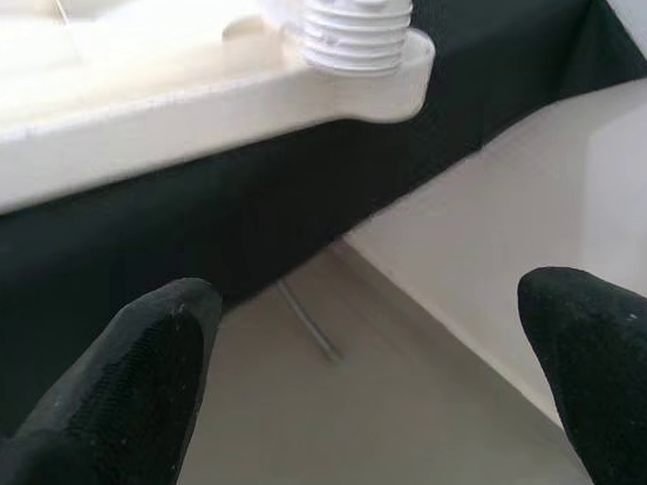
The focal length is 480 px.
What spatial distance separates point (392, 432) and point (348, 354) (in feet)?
0.523

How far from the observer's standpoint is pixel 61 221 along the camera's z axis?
0.200 m

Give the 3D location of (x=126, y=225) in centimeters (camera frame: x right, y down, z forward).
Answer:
(-8.7, -0.7, 21.1)

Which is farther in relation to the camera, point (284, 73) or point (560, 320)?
point (284, 73)

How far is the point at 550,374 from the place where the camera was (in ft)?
0.281

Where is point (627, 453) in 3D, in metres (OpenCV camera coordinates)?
(0.044, 0.030, 0.066)

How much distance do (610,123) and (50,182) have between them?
52.8 centimetres

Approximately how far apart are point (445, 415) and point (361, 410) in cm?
15.3

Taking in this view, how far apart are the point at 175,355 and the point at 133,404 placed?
0.040ft

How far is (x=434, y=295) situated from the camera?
0.878 m

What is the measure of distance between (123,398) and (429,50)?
24.1cm

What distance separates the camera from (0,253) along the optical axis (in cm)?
18.6

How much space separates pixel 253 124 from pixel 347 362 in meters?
0.728

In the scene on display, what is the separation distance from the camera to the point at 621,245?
55.7 cm

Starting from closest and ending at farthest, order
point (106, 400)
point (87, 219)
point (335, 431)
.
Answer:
point (106, 400) < point (87, 219) < point (335, 431)

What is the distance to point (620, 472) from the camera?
6.8 cm

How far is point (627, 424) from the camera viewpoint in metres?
0.066

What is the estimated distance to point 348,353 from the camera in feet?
2.971

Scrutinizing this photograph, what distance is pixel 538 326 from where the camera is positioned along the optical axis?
0.089 m

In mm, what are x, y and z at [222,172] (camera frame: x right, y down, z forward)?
(-49, -34, 232)

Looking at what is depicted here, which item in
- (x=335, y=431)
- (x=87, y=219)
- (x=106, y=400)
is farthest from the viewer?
(x=335, y=431)

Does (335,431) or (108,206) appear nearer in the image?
(108,206)
